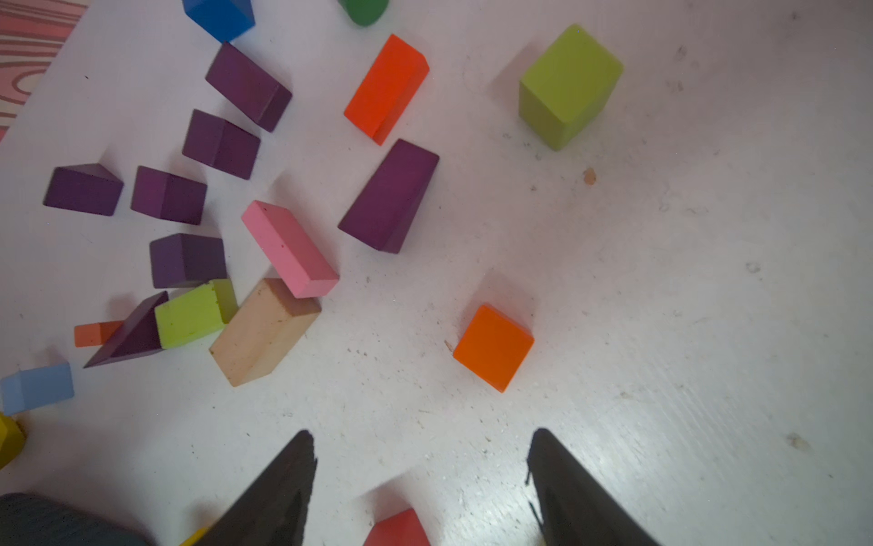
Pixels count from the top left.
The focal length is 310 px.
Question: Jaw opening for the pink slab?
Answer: around 29 millimeters

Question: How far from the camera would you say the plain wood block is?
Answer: around 180 millimeters

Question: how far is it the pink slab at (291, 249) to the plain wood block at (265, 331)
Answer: around 48 millimeters

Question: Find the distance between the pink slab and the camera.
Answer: around 178 millimeters

